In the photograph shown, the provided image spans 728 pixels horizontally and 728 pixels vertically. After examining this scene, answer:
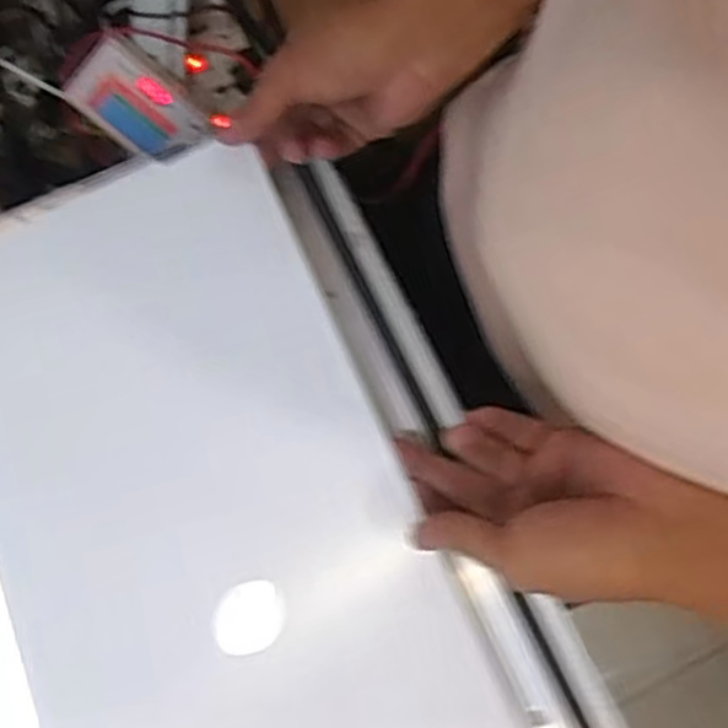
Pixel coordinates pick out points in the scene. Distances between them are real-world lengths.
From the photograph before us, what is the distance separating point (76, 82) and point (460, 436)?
39.6 centimetres

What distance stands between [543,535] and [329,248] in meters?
0.193

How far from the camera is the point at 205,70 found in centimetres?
63.9

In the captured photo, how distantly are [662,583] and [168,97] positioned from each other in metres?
0.445

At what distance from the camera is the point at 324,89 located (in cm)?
40.3

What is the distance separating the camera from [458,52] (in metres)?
0.387

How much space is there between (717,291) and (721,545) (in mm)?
126

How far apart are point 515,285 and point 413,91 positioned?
106 millimetres

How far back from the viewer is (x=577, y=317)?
34.6cm

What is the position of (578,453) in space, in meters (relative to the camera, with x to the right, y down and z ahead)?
(0.097, 0.038, 0.406)

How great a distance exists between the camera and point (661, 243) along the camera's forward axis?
288mm

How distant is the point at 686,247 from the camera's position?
27.9cm

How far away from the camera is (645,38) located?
270mm

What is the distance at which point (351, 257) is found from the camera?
1.585 feet

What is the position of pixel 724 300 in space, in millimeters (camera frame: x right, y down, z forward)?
(114, -22, 276)

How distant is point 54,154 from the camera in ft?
2.086

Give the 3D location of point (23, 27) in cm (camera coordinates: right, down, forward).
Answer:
(-28.5, -28.0, 64.1)
